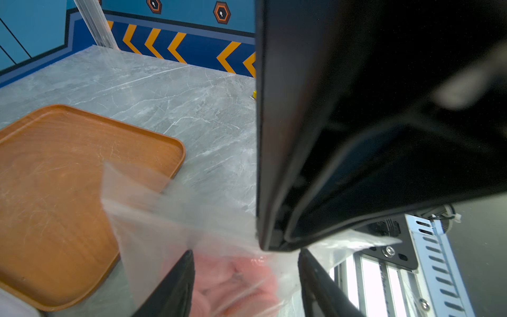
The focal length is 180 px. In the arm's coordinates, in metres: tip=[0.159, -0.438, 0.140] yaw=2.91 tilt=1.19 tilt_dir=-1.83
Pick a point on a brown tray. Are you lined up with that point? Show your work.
Brown tray: at (59, 247)
Spot straight below the gripper: (242, 288)
Error right in the image ≈ -0.211 m
Error up in the image ≈ 0.037 m
Image right, in the arm's axes = (cos(yaw), sin(yaw)) = (cos(2.91), sin(2.91)) = (-0.973, 0.230)
Image up, in the arm's axes = (-sin(yaw), cos(yaw)) = (-0.230, -0.973)
Move = error right × image right + error up × image up = -0.211 × (-0.973, 0.230) + 0.037 × (-0.230, -0.973) = (0.197, -0.085) m
New position = tip + move = (0.159, -0.438) + (0.197, -0.085) = (0.356, -0.523) m
Length of the move = √(0.197² + (-0.085)²) = 0.215 m
Lined up (within 0.02 m)? 0.215 ≥ 0.02, so no
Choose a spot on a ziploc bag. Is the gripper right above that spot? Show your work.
Ziploc bag: at (228, 286)
Spot straight below the gripper: (242, 288)
Error right in the image ≈ -0.015 m
Error up in the image ≈ 0.002 m
Image right, in the arm's axes = (cos(yaw), sin(yaw)) = (cos(2.91), sin(2.91)) = (-0.973, 0.230)
Image up, in the arm's axes = (-sin(yaw), cos(yaw)) = (-0.230, -0.973)
Move = error right × image right + error up × image up = -0.015 × (-0.973, 0.230) + 0.002 × (-0.230, -0.973) = (0.014, -0.005) m
New position = tip + move = (0.159, -0.438) + (0.014, -0.005) = (0.173, -0.443) m
Length of the move = √(0.014² + (-0.005)²) = 0.015 m
Lined up (within 0.02 m)? 0.015 < 0.02, so yes
